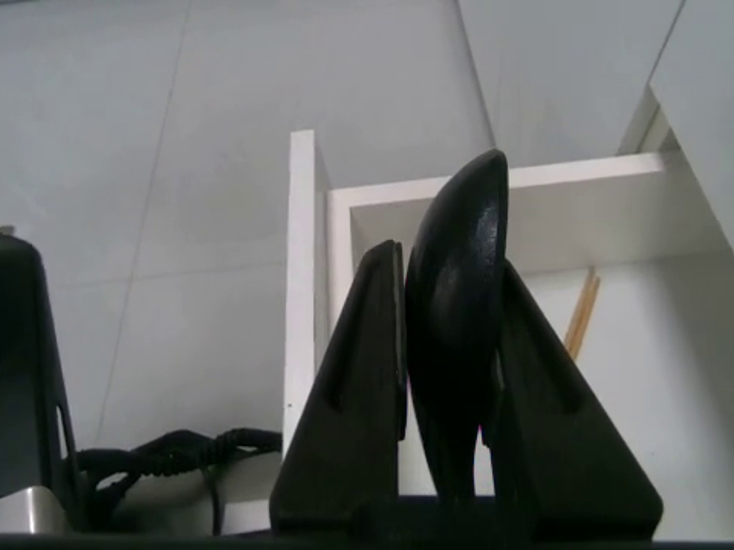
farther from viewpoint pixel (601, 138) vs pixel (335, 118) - Pixel (335, 118)
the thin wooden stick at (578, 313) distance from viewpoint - 18.0 inches
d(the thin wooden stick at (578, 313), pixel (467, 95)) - 32.0 inches
